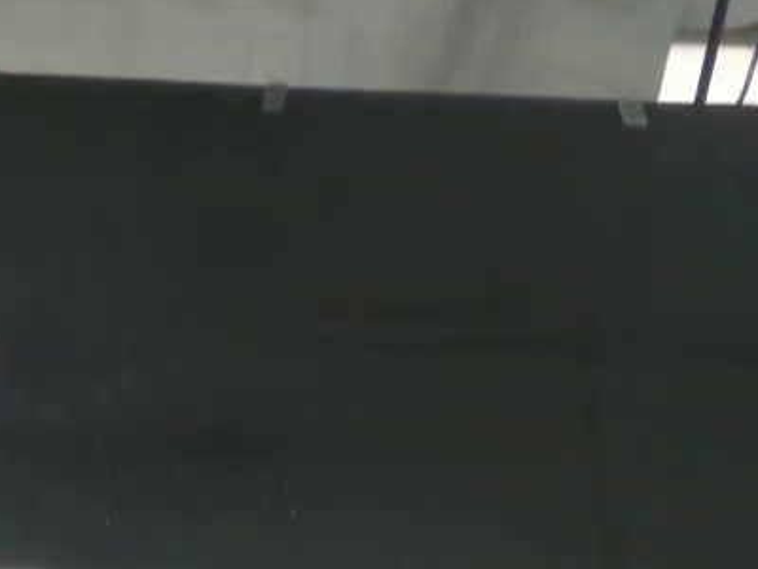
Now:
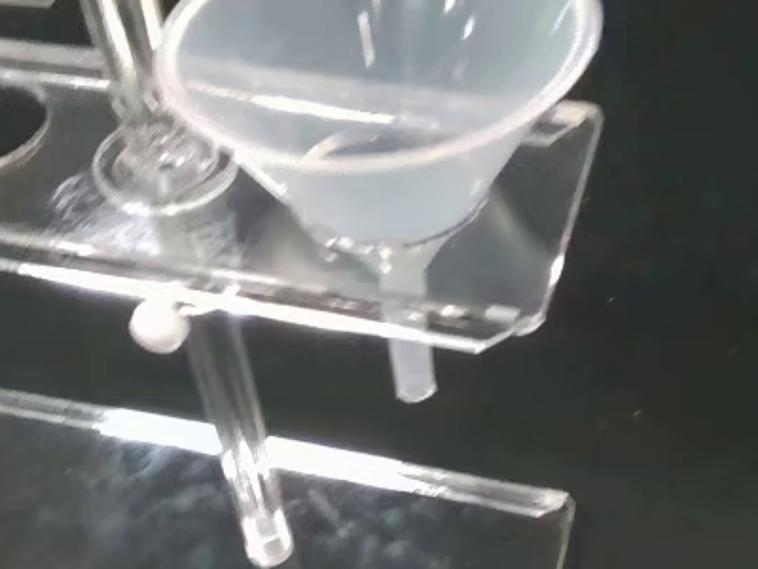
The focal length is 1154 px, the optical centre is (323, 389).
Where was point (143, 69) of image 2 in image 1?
out of view
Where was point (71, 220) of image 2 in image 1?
out of view
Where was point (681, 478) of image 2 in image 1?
[129, 564]
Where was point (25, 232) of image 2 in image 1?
out of view
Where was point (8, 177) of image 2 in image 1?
out of view
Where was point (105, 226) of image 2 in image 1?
out of view
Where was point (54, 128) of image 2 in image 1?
out of view
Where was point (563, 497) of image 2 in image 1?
out of view
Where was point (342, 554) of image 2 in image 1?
out of view
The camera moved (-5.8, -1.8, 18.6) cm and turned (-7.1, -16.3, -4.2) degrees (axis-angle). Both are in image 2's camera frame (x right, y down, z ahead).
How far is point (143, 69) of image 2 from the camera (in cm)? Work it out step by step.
Match in image 1: out of view, so can't triangulate
Depth ≈ 25.2 cm
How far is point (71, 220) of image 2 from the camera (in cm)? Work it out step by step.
Match in image 1: out of view, so can't triangulate
Depth ≈ 25.6 cm
